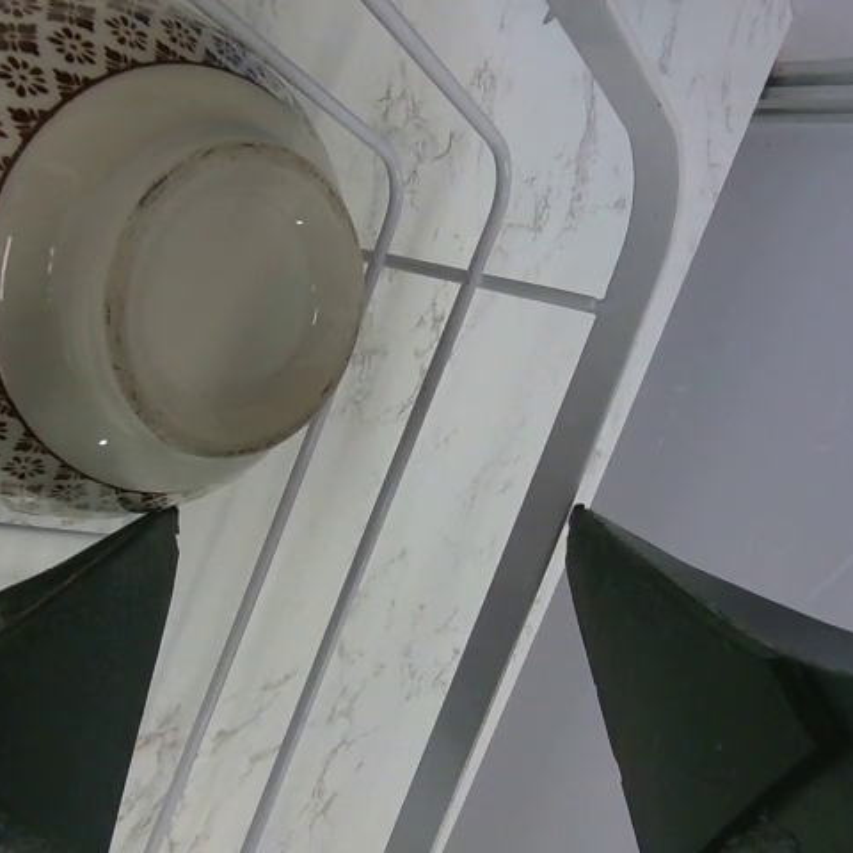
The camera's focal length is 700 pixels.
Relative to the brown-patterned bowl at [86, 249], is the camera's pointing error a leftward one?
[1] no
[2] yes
1
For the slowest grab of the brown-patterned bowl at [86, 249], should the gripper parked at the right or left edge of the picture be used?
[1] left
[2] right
2
